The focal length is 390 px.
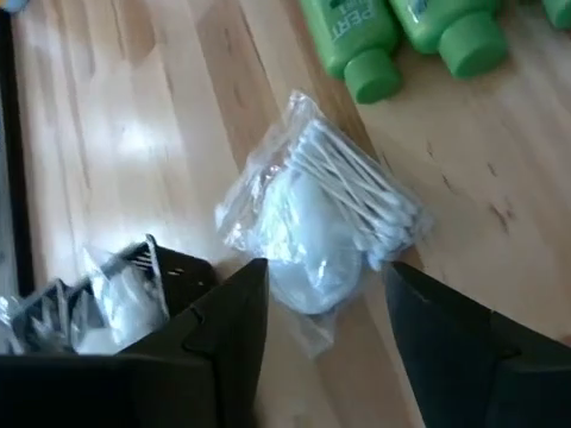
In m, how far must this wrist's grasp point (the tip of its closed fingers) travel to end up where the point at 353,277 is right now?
0.071

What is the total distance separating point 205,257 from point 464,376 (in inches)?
8.43

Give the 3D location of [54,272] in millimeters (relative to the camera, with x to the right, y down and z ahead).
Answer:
(-240, 61, 400)

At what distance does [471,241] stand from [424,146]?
0.049 m

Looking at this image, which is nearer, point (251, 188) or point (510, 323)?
point (510, 323)

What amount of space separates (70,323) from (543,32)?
1.015 ft

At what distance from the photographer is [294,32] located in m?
0.234

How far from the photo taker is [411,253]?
0.580 feet

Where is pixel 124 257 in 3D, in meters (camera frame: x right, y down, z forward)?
(-0.094, 0.025, 0.227)

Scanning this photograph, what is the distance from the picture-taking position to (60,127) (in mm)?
425

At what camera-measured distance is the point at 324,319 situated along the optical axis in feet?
0.621

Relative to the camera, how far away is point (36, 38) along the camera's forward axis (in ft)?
1.626

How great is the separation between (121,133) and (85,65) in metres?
0.119

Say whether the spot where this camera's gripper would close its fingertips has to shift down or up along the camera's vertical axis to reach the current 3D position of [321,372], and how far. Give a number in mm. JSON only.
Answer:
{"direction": "down", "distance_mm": 62}

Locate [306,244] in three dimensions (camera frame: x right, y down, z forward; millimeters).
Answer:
(10, 14, 183)

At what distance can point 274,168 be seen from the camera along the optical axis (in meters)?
0.222

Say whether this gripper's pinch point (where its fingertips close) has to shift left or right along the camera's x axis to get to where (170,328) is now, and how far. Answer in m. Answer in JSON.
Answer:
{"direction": "left", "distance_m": 0.032}

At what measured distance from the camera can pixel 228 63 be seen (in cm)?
26.7

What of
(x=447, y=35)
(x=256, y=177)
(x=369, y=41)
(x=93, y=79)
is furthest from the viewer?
(x=93, y=79)

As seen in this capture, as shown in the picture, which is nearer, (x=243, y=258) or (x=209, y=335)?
(x=209, y=335)

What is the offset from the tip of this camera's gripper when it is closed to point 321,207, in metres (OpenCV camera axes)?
(0.006, -0.023, 0.079)

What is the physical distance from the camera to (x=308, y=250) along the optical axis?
0.182 metres

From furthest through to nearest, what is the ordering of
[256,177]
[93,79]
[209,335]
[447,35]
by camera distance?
[93,79]
[256,177]
[447,35]
[209,335]

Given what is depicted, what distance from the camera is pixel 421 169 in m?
0.178

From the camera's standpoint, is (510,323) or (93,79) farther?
(93,79)

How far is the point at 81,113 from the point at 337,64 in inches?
12.50

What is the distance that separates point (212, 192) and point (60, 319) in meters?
0.139
